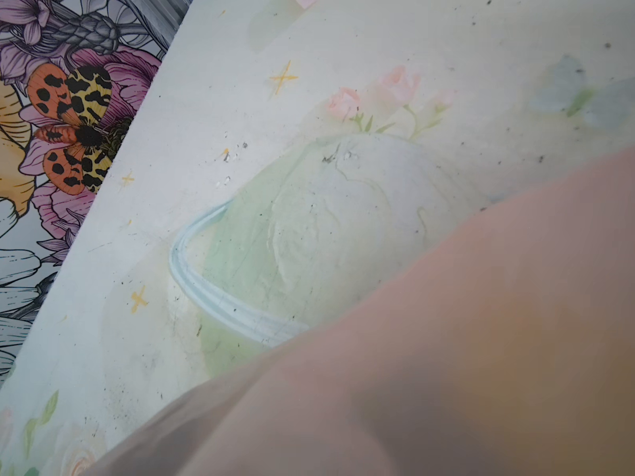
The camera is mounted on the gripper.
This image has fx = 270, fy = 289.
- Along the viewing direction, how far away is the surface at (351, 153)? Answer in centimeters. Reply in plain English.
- Its depth is about 18.3 centimeters.
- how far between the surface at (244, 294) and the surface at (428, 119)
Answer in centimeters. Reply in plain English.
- It comes to 15.8 centimeters.
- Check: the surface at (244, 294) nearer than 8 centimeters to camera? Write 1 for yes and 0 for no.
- 0
